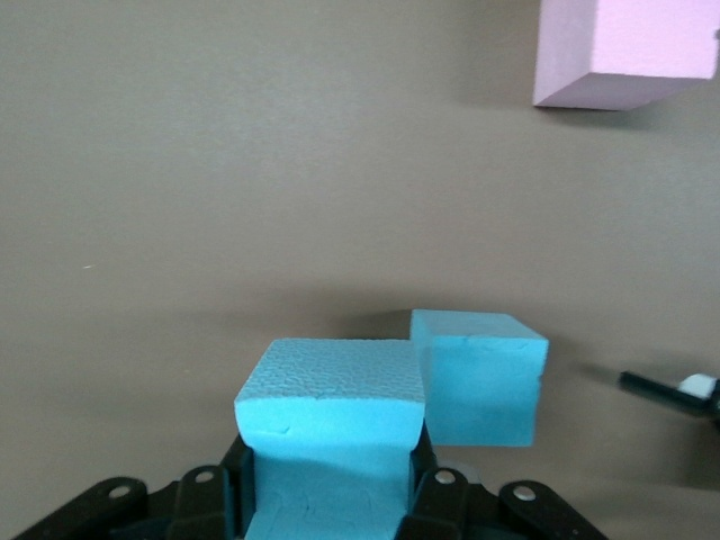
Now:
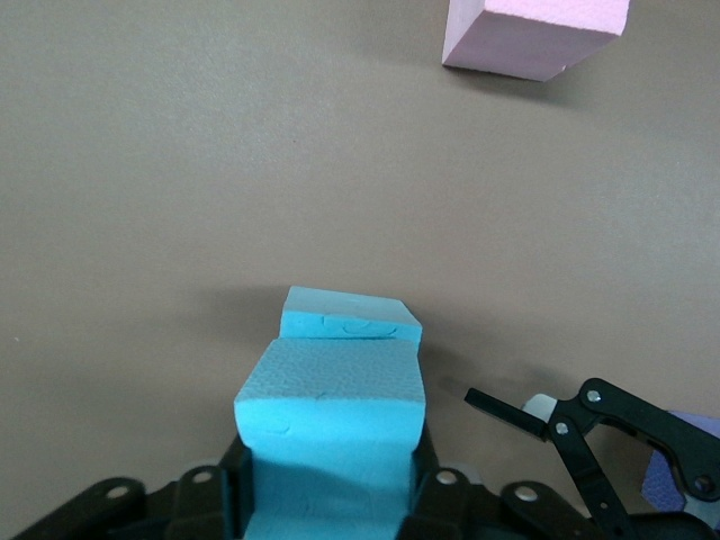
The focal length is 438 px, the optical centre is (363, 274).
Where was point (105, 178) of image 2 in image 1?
[247, 232]
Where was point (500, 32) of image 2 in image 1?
[598, 84]
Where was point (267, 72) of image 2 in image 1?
[380, 128]
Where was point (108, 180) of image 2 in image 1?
[250, 233]
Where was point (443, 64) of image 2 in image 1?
[534, 105]
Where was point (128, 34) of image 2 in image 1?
[262, 108]
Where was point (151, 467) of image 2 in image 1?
hidden
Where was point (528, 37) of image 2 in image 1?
[623, 86]
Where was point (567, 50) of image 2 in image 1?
[657, 90]
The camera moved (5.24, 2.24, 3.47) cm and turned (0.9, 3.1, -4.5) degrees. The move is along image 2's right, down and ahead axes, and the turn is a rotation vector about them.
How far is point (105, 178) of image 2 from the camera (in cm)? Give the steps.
In image 1: (247, 232)
Lens distortion: small
Corrected for the turn = (247, 232) rotated by (-0.9, -3.1, 4.5) degrees = (225, 228)
Parallax in x = 225 − 105 = 120 px
Pixels from centre = 225 − 363 = -138 px
Depth = (focal length × move right − pixels from centre × move ahead) / parallax = (438 × 5.24 − (-138) × 3.47) / 120 = (2295.12 − (-478.86)) / 120 = 2773.98 / 120 = 23.1 cm
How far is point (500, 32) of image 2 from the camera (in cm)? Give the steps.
In image 1: (598, 84)
Lens distortion: small
Corrected for the turn = (598, 84) rotated by (-0.9, -3.1, 4.5) degrees = (580, 115)
Parallax in y = 115 − 32 = 83 px
Pixels from centre = 115 − 274 = -159 px
Depth = (focal length × move down − pixels from centre × move ahead) / parallax = (438 × 2.24 − (-159) × 3.47) / 83 = (981.12 − (-551.73)) / 83 = 1532.85 / 83 = 18.5 cm
